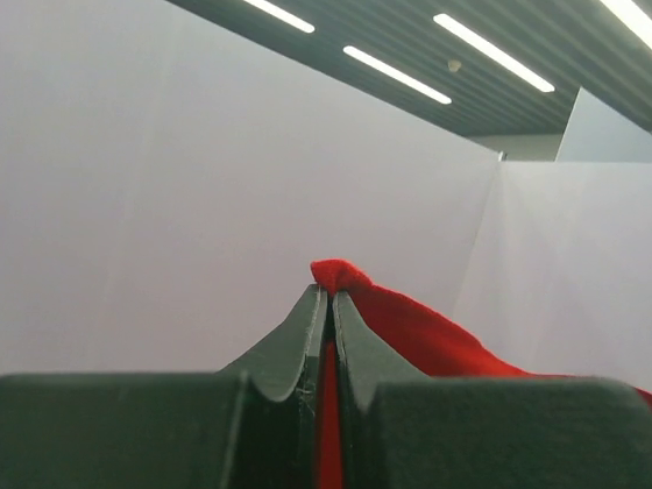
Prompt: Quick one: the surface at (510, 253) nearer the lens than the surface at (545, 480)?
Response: no

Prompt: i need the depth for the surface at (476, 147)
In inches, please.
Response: 44.9 inches from the camera.

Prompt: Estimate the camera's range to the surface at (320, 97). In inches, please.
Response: 36.4 inches.

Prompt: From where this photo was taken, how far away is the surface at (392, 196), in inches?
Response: Depth: 41.0 inches.

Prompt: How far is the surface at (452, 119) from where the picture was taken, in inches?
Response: Its depth is about 172.0 inches.

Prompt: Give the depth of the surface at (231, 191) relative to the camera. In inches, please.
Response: 34.0 inches from the camera.

